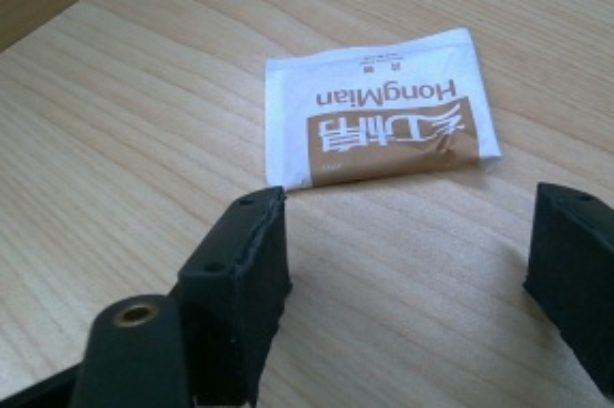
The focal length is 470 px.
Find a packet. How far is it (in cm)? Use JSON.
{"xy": [377, 110], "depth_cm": 12.5}
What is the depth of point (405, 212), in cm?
11.7
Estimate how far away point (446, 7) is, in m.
0.157
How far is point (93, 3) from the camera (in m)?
0.160
